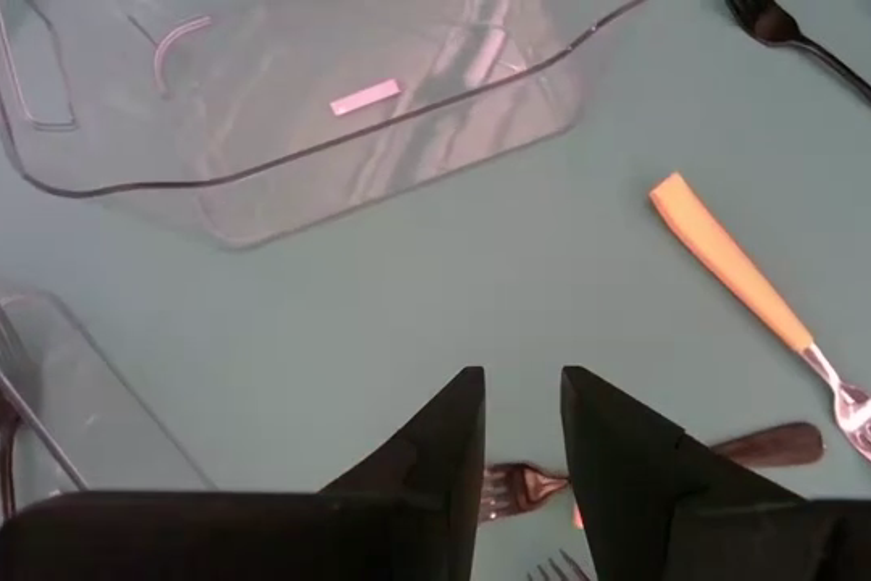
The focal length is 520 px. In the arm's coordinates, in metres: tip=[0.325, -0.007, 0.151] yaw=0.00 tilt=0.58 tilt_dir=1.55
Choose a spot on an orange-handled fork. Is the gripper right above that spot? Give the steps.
Orange-handled fork: at (760, 307)
Spot straight below the gripper: (490, 405)
Error right in the image ≈ 0.135 m
Error up in the image ≈ 0.047 m
Image right, in the arm's axes = (cos(yaw), sin(yaw)) = (cos(0.00), sin(0.00)) = (1.000, 0.000)
Image up, in the arm's axes = (-sin(yaw), cos(yaw)) = (0.000, 1.000)
Move = error right × image right + error up × image up = 0.135 × (1.000, 0.000) + 0.047 × (0.000, 1.000) = (0.135, 0.047) m
New position = tip + move = (0.325, -0.007) + (0.135, 0.047) = (0.460, 0.040) m
Length of the move = √(0.135² + 0.047²) = 0.143 m
Lined up (within 0.02 m)? 0.143 ≥ 0.02, so no
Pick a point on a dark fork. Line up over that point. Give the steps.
Dark fork: at (507, 481)
Spot straight below the gripper: (490, 405)
Error right in the image ≈ 0.008 m
Error up in the image ≈ -0.036 m
Image right, in the arm's axes = (cos(yaw), sin(yaw)) = (cos(0.00), sin(0.00)) = (1.000, 0.000)
Image up, in the arm's axes = (-sin(yaw), cos(yaw)) = (0.000, 1.000)
Move = error right × image right + error up × image up = 0.008 × (1.000, 0.000) + (-0.036) × (0.000, 1.000) = (0.008, -0.036) m
New position = tip + move = (0.325, -0.007) + (0.008, -0.036) = (0.333, -0.043) m
Length of the move = √(0.008² + (-0.036)²) = 0.037 m
Lined up before the move (within 0.02 m)? 0.037 ≥ 0.02, so no
